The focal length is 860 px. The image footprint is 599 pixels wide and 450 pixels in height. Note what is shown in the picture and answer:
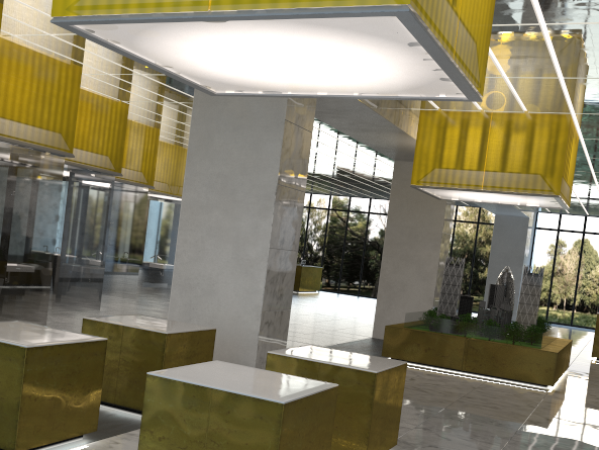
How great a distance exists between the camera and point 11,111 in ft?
54.9

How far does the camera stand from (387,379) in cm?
1046

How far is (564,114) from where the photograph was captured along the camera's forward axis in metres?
20.2

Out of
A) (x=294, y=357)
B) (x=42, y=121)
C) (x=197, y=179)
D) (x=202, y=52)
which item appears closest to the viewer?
(x=202, y=52)

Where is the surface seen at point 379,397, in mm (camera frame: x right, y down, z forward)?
(857, 1961, 10175)

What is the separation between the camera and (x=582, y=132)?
22.6 m

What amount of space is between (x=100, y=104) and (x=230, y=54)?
1523 cm

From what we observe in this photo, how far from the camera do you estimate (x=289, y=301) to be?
14.9 metres

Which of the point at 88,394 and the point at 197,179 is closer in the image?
the point at 88,394

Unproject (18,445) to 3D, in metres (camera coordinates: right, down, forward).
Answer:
(-2.70, 2.15, 7.97)

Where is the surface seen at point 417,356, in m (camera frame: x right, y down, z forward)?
(2.63, 3.07, 21.16)

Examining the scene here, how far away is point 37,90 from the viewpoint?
1751 cm

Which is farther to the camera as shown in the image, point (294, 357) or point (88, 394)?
point (294, 357)

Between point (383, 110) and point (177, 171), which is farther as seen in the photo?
point (177, 171)

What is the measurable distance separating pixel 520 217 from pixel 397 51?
137 feet

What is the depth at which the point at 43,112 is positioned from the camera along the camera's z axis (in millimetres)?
17787

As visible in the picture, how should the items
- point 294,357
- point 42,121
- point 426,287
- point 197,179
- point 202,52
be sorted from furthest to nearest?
point 426,287 > point 42,121 > point 197,179 > point 294,357 > point 202,52

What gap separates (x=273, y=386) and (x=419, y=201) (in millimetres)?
19697

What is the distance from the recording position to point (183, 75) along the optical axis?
31.3 feet

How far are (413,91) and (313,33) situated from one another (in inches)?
94.9

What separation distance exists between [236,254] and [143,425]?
6523 millimetres

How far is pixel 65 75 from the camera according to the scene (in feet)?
60.4

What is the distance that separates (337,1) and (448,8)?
140 centimetres
